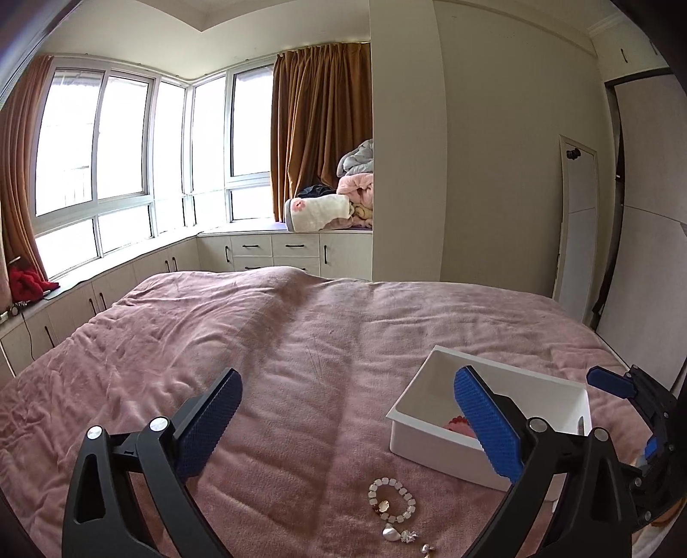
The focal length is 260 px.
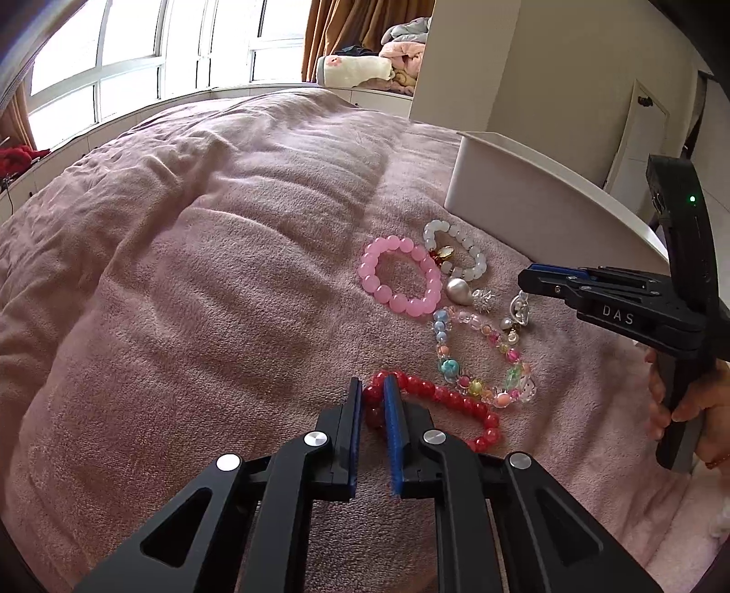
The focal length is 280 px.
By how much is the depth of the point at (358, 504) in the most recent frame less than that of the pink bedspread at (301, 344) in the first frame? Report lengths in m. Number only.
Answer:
0.454
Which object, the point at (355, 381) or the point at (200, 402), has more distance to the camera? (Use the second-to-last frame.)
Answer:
point at (355, 381)
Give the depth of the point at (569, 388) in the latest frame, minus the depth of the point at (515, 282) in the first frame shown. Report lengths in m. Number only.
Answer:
-1.210
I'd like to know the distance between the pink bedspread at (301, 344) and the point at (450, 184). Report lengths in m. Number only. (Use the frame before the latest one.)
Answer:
1.179
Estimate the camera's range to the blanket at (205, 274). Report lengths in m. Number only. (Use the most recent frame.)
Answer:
0.151
